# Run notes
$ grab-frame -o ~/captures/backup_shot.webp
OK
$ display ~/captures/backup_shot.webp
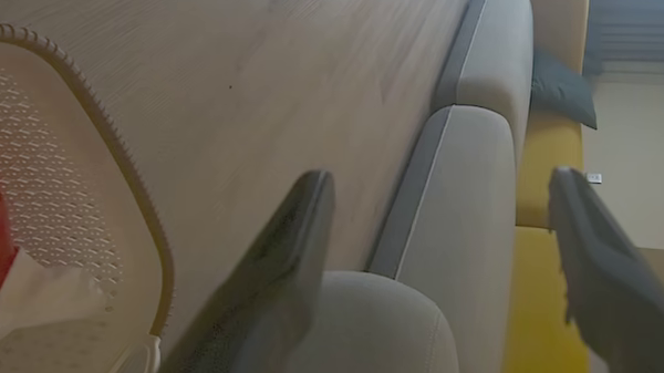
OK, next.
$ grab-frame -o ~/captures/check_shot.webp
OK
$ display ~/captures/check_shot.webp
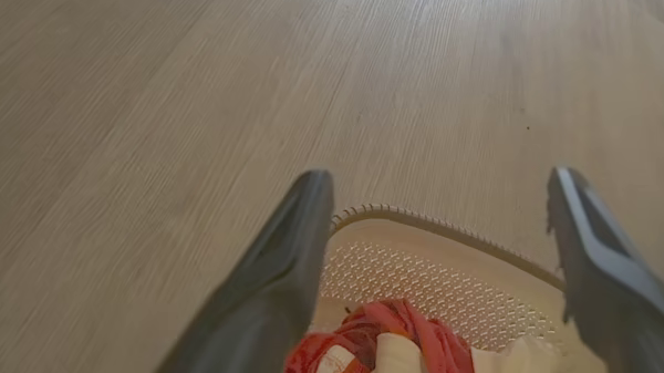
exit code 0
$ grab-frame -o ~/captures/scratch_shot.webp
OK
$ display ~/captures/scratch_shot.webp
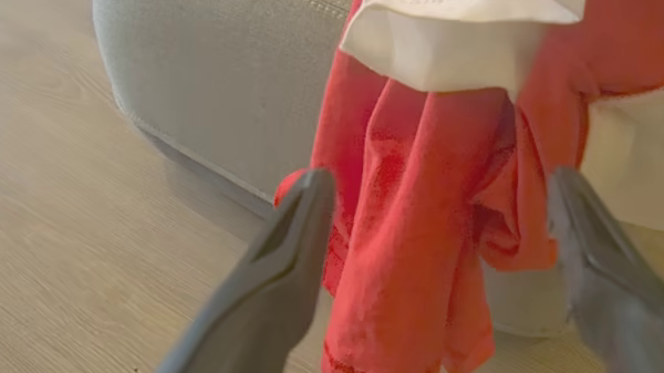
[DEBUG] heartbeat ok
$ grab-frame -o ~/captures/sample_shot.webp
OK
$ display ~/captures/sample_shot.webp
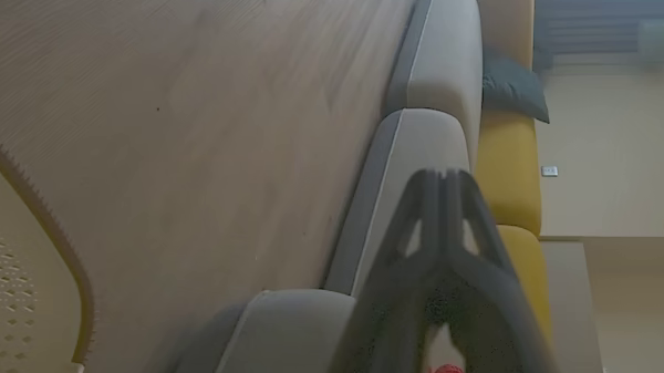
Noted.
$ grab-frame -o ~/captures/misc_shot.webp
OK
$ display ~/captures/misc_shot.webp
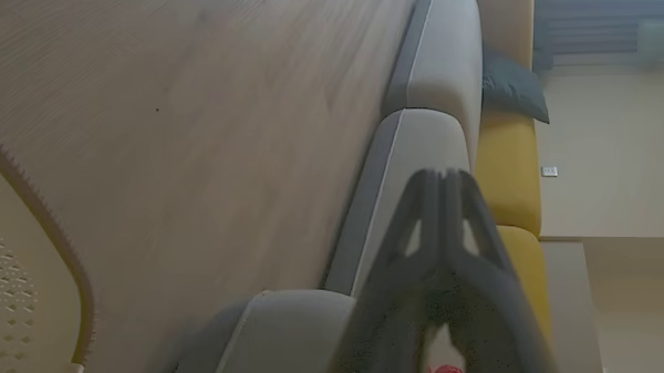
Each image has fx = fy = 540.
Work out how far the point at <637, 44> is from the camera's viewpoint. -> 355.5 cm
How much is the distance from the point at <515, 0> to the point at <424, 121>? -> 141.0 cm
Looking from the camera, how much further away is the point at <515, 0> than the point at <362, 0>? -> 96.8 cm
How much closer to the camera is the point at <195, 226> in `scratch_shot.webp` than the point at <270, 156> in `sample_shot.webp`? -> 50.4 cm
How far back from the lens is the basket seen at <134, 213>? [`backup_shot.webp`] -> 50.2 cm
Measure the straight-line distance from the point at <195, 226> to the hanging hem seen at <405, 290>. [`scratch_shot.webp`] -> 52.2 cm
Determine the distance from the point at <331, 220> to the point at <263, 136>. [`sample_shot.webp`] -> 47.5 cm
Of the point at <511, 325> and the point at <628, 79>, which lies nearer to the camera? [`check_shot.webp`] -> the point at <511, 325>
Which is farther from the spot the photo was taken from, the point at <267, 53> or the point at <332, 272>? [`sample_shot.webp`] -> the point at <332, 272>
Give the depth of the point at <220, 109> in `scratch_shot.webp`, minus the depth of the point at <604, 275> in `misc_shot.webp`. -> -218.1 cm
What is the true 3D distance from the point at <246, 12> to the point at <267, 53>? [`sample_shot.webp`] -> 11.2 cm
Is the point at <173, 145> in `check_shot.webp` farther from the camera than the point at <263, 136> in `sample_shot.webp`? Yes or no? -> no
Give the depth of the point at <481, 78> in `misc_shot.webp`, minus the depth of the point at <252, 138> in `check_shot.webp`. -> 182.7 cm
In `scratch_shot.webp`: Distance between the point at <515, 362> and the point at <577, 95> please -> 49.6 cm
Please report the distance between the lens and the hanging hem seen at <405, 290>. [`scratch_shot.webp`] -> 21.1 cm
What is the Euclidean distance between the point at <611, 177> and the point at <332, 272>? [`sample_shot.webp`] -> 206.2 cm
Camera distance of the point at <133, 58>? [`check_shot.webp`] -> 64.0 cm
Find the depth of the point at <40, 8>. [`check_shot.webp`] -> 63.3 cm
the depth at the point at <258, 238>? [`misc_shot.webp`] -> 116.0 cm
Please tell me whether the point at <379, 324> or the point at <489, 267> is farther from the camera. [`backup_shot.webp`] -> the point at <489, 267>
